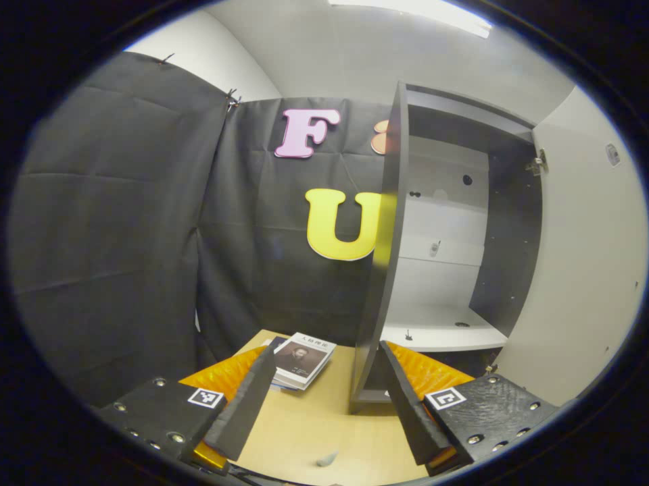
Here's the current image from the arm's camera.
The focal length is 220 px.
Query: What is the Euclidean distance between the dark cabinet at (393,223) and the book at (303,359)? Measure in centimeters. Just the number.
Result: 56.9
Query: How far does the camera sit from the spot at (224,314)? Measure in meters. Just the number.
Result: 0.958
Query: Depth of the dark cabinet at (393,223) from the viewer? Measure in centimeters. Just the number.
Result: 37.0
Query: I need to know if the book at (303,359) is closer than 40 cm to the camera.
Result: no
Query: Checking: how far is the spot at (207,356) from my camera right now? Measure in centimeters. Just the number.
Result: 95.2
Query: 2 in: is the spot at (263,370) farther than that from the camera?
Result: yes
